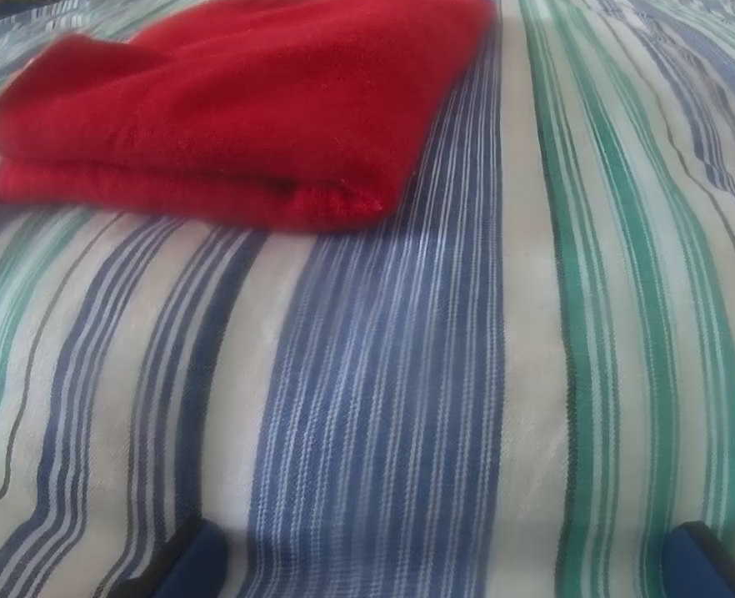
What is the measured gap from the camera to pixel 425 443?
92 millimetres

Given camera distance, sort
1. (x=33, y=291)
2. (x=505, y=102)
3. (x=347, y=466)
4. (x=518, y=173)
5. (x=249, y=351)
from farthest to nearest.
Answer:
(x=505, y=102) > (x=518, y=173) > (x=33, y=291) > (x=249, y=351) > (x=347, y=466)

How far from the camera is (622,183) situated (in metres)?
0.158

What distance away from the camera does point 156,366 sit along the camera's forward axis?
0.360 ft

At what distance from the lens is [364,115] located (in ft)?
0.467

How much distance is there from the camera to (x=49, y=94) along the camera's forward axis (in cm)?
15.7

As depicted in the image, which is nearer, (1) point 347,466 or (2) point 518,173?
(1) point 347,466

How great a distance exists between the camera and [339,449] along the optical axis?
0.093 m

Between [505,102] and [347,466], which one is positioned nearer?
[347,466]

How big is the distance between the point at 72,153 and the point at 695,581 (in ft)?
0.699

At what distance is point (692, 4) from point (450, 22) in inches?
26.26

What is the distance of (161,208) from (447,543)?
0.418 feet

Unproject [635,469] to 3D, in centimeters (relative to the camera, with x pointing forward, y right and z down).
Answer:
(8.6, 5.2, 3.2)

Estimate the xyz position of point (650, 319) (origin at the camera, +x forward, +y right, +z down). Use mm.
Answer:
(112, 69, 3)

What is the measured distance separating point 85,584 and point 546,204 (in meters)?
0.157

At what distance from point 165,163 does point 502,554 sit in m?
0.139

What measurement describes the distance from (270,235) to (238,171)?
22mm

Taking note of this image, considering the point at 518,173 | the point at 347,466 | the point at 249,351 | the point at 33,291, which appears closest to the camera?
the point at 347,466

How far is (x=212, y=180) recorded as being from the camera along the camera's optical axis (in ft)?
0.480

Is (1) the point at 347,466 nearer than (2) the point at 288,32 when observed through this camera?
Yes

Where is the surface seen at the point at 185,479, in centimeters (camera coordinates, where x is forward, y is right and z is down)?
(9.6, -3.9, 3.6)

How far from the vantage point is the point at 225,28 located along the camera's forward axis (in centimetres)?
22.5

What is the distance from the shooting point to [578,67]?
240 mm
